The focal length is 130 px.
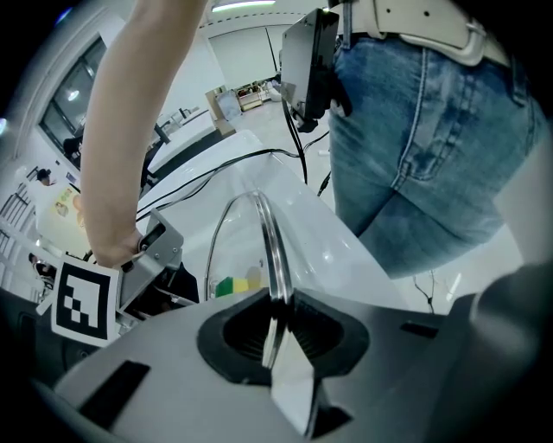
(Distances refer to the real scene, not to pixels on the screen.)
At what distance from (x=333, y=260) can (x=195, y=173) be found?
327 millimetres

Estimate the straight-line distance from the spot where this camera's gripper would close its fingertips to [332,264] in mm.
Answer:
54

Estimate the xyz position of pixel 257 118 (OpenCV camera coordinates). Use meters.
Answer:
(-0.423, -2.076, 2.222)

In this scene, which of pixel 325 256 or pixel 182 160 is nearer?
pixel 325 256

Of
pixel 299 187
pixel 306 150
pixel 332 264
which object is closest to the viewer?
pixel 332 264

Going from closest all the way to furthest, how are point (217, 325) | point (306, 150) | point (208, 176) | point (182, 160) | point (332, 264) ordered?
point (217, 325)
point (332, 264)
point (208, 176)
point (182, 160)
point (306, 150)

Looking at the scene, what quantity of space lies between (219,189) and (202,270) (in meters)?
0.21

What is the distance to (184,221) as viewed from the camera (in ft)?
0.99

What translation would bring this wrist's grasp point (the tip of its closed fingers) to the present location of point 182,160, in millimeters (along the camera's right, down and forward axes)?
(-498, -368, 439)

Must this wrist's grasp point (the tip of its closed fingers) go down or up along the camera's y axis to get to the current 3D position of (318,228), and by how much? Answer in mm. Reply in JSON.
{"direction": "up", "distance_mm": 45}

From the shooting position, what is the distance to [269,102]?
8.890 ft

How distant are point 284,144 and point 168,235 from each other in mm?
1763

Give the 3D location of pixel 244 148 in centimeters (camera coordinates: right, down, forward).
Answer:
(-7.2, -16.0, 25.8)

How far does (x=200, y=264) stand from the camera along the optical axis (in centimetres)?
30.4

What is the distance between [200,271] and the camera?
0.975 ft

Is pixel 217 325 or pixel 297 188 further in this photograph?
pixel 297 188

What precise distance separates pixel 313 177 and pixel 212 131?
0.92 m

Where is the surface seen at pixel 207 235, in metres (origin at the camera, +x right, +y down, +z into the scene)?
(-0.190, 0.038, 0.327)

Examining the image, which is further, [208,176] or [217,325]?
[208,176]

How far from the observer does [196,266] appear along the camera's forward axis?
30.2 cm

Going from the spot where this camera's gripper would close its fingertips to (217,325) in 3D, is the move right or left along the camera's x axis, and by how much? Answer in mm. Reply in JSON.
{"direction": "left", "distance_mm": 36}

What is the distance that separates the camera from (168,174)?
554 mm

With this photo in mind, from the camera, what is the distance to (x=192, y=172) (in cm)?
27.1

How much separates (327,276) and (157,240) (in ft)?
0.62

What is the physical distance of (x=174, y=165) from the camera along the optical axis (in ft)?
1.78

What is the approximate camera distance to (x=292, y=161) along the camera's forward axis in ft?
4.35

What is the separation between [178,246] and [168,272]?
34 mm
